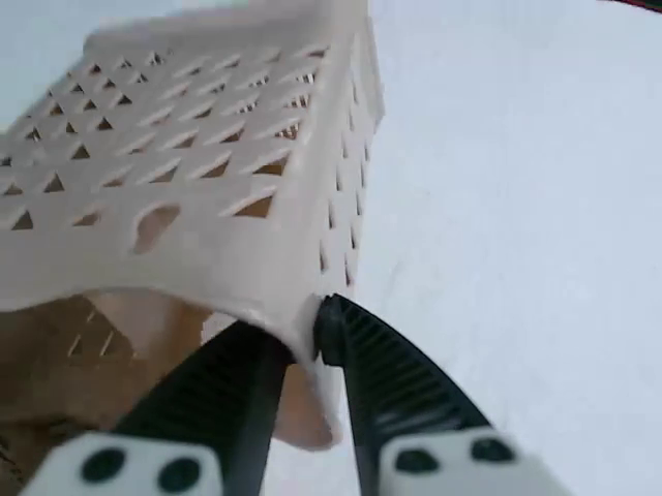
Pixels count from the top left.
(1) depth of the surface at x=394, y=479
Report lengths in centimeters.
Solution: 7.3cm
(2) How far is the surface at x=528, y=119 from me, looking through this camera? Report lengths in centimeters.
Solution: 30.4cm
(3) Please tell me the depth of the surface at x=408, y=423 as seen from the camera. Report lengths in centimeters.
Solution: 8.6cm
(4) distance from the surface at x=455, y=38 to the surface at x=408, y=423? Report lengths in centimeters.
Solution: 29.9cm
(5) Nearer to camera: the surface at x=455, y=38, or the surface at x=441, y=339?
Solution: the surface at x=441, y=339
(6) Depth estimate for the surface at x=615, y=203, please. Report lengths in centimeters.
Solution: 29.0cm
(7) Camera distance of the surface at x=513, y=192? Report lengths in centimeters.
Solution: 28.7cm
(8) Please give distance of the surface at x=394, y=479 from the surface at x=615, y=203. Report lengths in centimeters.
Solution: 27.9cm
